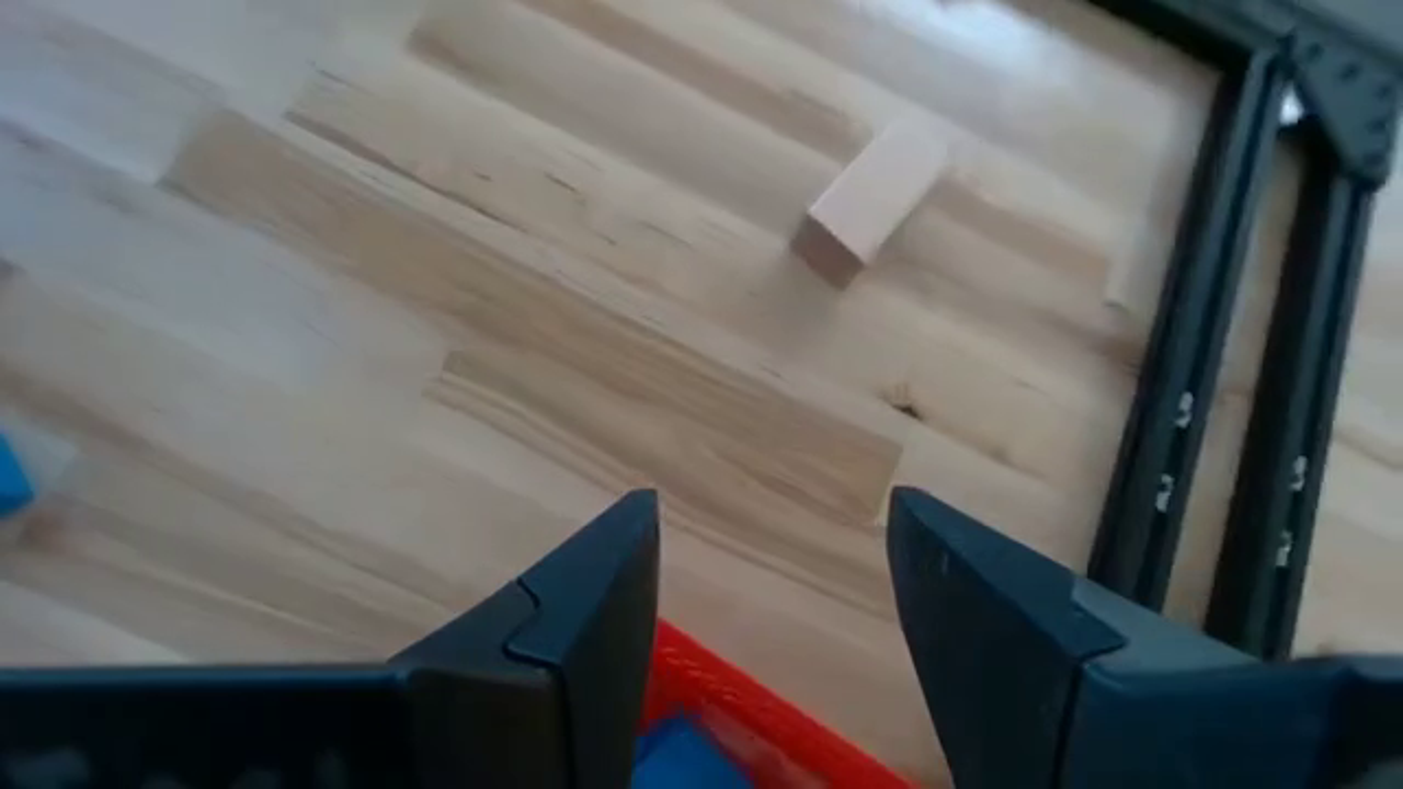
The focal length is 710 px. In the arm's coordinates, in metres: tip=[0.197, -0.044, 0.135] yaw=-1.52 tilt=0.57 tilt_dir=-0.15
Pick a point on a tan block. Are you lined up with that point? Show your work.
Tan block: at (877, 200)
Going straight down, the gripper lands at: (693, 530)
Offset right in the image ≈ 0.066 m
Offset up in the image ≈ 0.122 m
Image right, in the arm's axes = (cos(yaw), sin(yaw)) = (cos(-1.52), sin(-1.52)) = (0.051, -0.999)
Image up, in the arm's axes = (-sin(yaw), cos(yaw)) = (0.999, 0.051)
Move = offset right * image right + offset up * image up = 0.066 * (0.051, -0.999) + 0.122 * (0.999, 0.051) = (0.125, -0.060) m
New position = tip + move = (0.197, -0.044) + (0.125, -0.060) = (0.322, -0.104) m
Distance to move = sqrt(0.125^2 + (-0.060)^2) = 0.139 m
Lined up (within 0.02 m)? 0.139 >= 0.02, so no
